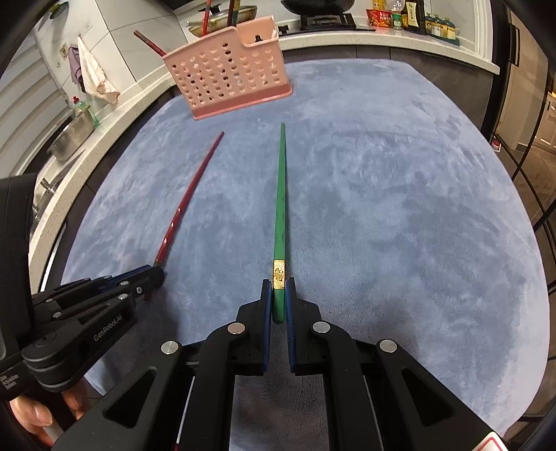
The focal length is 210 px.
Work out how far the spot at pixel (389, 233) is from the camera's viewpoint. Use inches.
approximately 5.8 inches

Calculate the distance from the spot at pixel (114, 160) to the spot at pixel (389, 233). Use inches.
approximately 24.9 inches

Would you say the spot at pixel (277, 170) is behind the spot at pixel (209, 76), depth-wise, from the camera's view?
no

